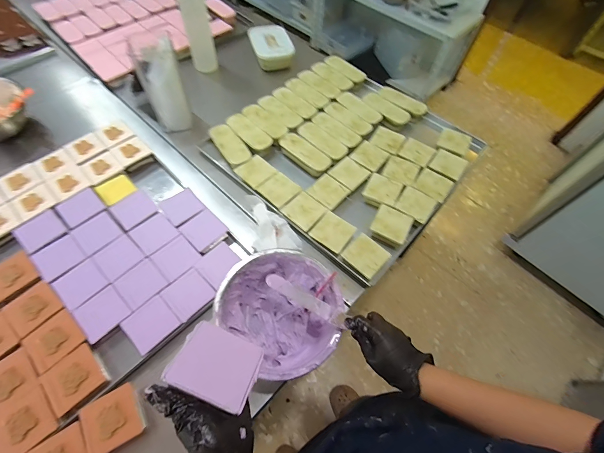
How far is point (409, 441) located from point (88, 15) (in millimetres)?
1515

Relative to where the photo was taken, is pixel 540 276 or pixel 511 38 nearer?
pixel 540 276

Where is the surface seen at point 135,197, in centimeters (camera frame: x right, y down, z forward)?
(-40.8, -7.2, 73.7)

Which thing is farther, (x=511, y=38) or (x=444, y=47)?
(x=511, y=38)

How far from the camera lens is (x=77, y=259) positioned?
629mm

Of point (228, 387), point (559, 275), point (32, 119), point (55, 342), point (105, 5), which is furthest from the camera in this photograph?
point (559, 275)

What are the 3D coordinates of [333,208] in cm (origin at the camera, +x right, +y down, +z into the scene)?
(7.6, -4.4, 73.3)

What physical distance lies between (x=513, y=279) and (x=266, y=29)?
1496 mm

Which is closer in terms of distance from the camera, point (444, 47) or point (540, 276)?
point (540, 276)

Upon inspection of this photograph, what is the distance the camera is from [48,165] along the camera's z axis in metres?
0.75

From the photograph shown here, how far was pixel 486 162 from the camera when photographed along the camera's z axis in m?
1.71

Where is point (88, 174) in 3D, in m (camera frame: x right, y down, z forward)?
(-0.527, -0.129, 0.741)

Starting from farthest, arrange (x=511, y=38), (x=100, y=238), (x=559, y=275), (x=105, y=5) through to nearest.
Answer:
(x=511, y=38) > (x=559, y=275) > (x=105, y=5) > (x=100, y=238)

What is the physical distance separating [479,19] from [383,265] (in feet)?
5.38

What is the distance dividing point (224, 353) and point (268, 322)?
0.870ft

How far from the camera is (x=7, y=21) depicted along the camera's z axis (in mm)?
1028

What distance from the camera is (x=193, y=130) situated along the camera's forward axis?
87.6cm

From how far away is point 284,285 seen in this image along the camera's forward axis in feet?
1.77

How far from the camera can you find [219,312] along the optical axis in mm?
543

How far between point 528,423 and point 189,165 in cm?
84.1

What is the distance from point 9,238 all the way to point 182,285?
0.42 m

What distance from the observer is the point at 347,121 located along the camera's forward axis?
86.9cm

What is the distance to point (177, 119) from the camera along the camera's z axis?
0.84 m
